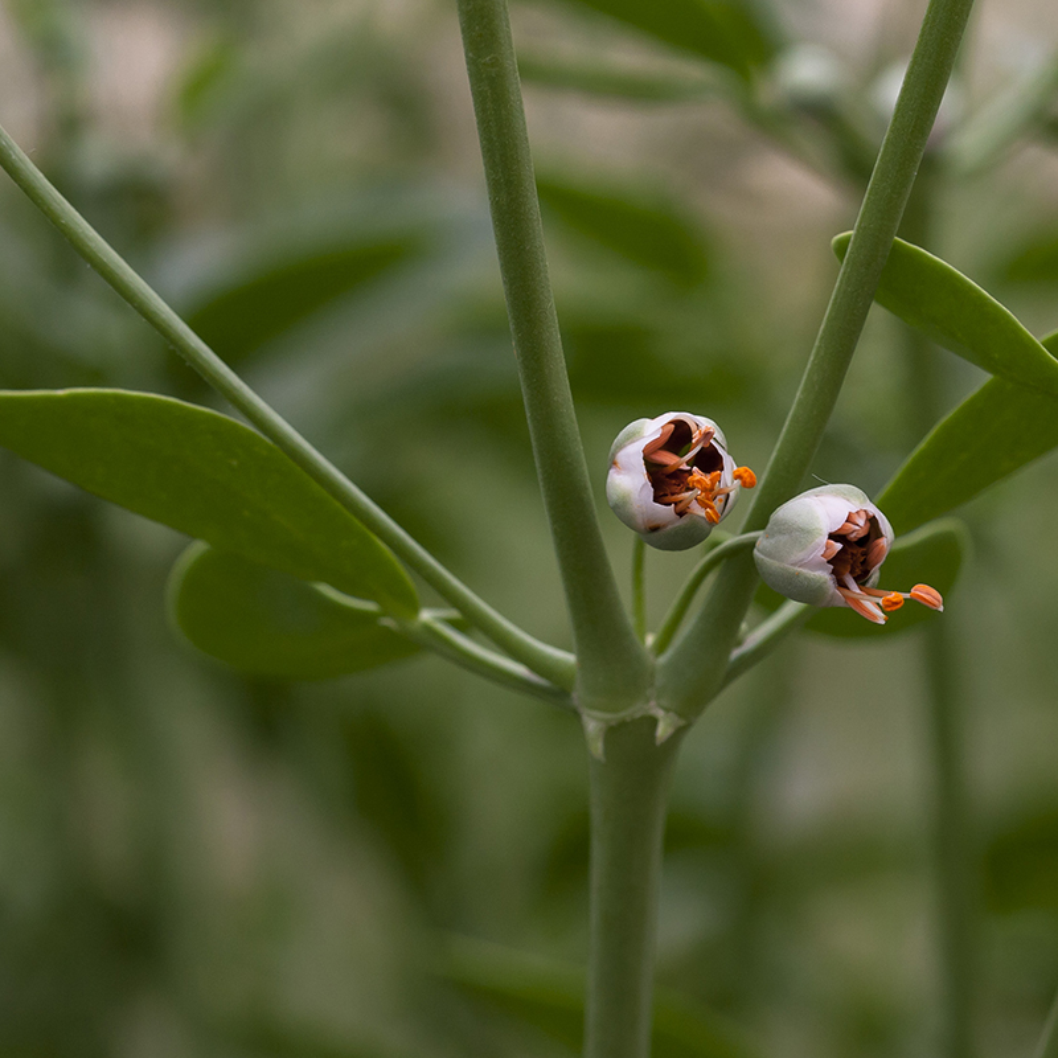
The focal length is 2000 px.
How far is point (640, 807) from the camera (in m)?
0.112
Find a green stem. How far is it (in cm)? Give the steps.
Position in the image: (480, 660)
Opposite edges: (397, 623), (575, 709)
Apparent size = √((575 - 397)² + (709 - 623)²) = 198 px
Real size ≈ 1.1 cm
Depth = focal length · real size / apparent size = 2000 · 1.1 / 198 = 11.1 cm
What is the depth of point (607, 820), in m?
0.112
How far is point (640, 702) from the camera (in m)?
0.110
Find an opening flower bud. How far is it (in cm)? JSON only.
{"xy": [833, 553], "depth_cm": 9.8}
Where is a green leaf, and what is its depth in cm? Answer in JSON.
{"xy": [980, 329], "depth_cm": 10.0}
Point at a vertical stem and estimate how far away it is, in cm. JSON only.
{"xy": [639, 589], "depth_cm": 11.1}
